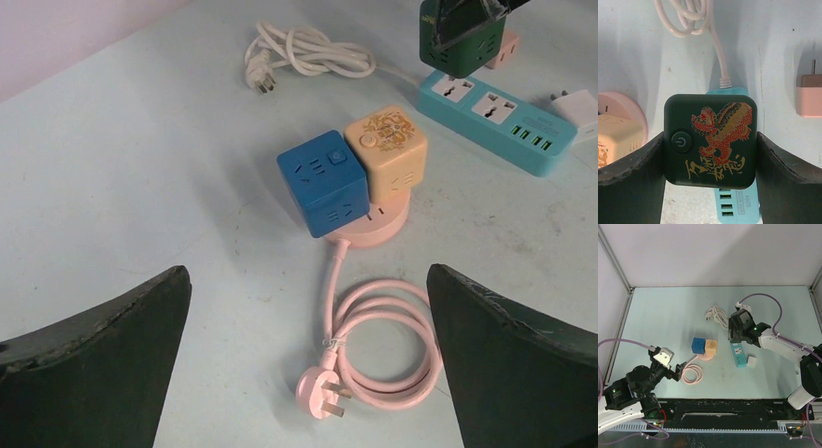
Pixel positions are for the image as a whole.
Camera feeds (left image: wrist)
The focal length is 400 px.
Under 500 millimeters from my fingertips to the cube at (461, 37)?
yes
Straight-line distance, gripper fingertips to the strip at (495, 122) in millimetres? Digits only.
328
